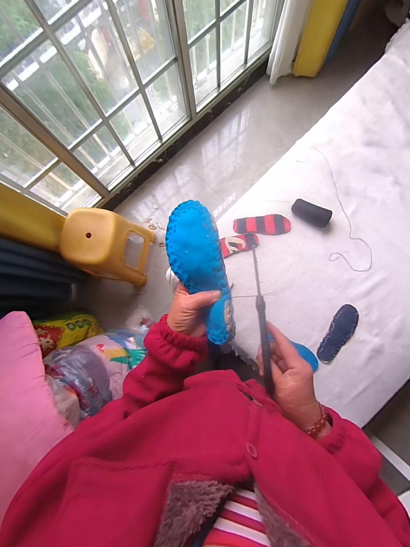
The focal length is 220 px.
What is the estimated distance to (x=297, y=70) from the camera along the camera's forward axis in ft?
4.51

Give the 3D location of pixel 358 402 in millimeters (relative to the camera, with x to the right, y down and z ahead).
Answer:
(549, 461, 797)

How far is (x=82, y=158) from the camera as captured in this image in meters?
1.28

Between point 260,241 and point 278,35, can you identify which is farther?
point 278,35

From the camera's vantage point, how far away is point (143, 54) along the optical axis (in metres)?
1.10

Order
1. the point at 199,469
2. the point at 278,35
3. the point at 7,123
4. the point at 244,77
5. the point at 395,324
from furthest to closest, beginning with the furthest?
the point at 244,77, the point at 278,35, the point at 7,123, the point at 395,324, the point at 199,469

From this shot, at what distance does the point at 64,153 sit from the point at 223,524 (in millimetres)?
1198

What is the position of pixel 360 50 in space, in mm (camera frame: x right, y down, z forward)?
(951, -1365, 1362)

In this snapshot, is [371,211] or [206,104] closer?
[371,211]

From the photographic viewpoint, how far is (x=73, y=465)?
19.0 centimetres

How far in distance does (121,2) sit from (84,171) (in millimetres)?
684

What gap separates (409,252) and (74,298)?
5.170 ft

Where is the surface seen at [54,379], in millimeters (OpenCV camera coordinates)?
(-462, 326, 684)

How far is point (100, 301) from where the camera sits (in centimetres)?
131.4

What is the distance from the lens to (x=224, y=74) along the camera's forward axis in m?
1.34

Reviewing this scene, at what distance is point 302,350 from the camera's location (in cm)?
81.7

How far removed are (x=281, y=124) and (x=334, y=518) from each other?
5.504 ft

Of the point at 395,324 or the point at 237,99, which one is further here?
the point at 237,99

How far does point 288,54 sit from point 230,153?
0.86m

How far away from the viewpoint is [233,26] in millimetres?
1380

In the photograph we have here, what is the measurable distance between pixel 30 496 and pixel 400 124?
143.0 centimetres

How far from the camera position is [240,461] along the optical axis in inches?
8.48

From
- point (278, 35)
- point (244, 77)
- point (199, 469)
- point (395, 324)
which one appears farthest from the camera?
point (244, 77)
